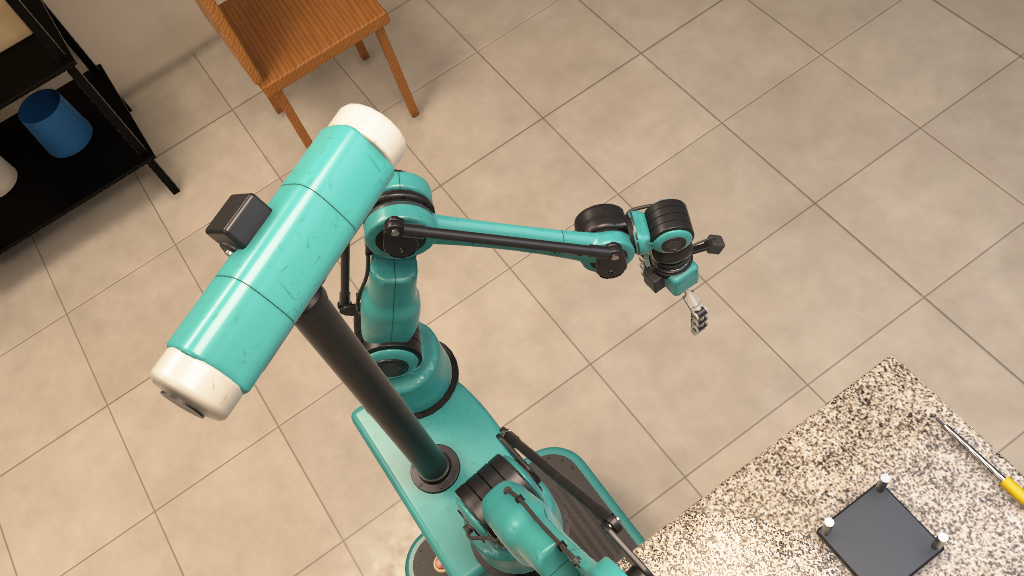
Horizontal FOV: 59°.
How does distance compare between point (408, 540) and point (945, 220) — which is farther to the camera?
point (945, 220)

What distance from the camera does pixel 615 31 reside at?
11.378 feet

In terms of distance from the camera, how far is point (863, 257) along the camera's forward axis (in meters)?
2.81

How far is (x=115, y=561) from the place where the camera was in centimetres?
277.4

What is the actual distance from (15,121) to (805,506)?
3226mm

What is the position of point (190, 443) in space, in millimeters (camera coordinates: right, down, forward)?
(-1030, 498, 2928)

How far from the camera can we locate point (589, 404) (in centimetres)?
273.8

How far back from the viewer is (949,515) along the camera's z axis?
5.231 ft

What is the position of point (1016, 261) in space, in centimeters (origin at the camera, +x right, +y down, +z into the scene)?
(149.5, -7.9, 270.9)

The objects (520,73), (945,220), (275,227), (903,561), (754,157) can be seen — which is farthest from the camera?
(520,73)

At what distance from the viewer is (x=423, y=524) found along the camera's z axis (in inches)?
61.84

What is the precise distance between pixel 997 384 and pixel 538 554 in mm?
1894

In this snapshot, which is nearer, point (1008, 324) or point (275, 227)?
point (275, 227)

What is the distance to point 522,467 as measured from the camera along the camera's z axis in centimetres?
138.1

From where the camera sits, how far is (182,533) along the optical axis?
9.115ft

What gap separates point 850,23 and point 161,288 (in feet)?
8.66

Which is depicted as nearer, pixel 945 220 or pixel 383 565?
pixel 383 565

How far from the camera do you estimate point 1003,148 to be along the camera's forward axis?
290.5 cm

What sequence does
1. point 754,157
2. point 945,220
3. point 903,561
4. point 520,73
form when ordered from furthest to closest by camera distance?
point 520,73 > point 754,157 > point 945,220 > point 903,561

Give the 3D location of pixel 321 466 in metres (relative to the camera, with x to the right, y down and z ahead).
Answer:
(-0.584, 0.547, 2.802)

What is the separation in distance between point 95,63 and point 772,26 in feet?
8.63

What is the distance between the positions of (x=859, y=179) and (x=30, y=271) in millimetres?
2976

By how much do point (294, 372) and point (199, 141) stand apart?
1.17 meters
